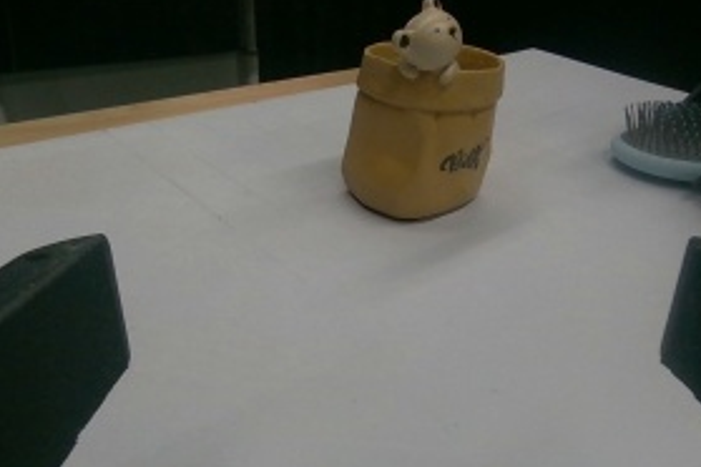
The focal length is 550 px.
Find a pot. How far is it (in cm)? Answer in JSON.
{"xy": [420, 131], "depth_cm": 26.7}
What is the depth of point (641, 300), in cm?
25.2
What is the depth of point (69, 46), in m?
1.447
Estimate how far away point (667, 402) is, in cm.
19.9
